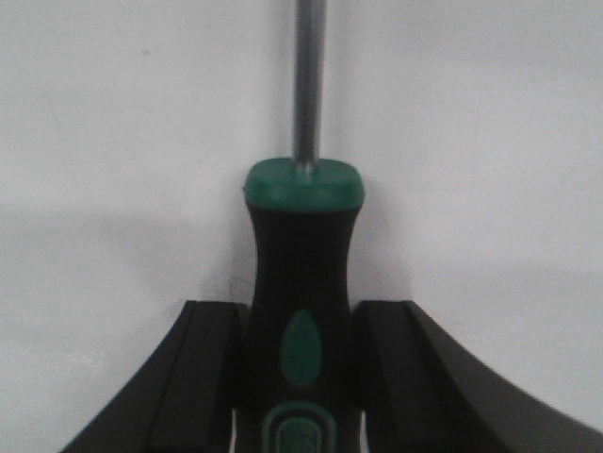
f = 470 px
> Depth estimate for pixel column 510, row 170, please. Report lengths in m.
0.112
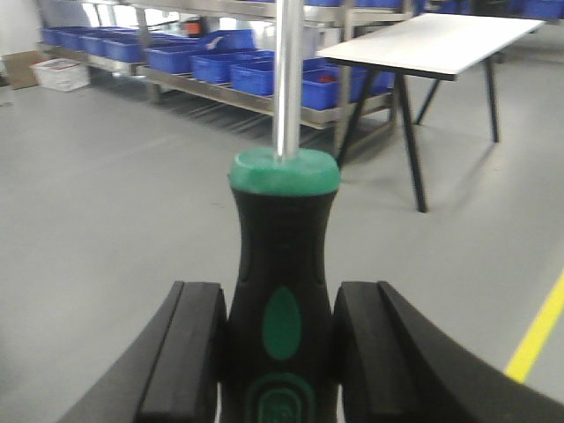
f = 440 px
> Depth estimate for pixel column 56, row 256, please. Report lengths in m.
2.014
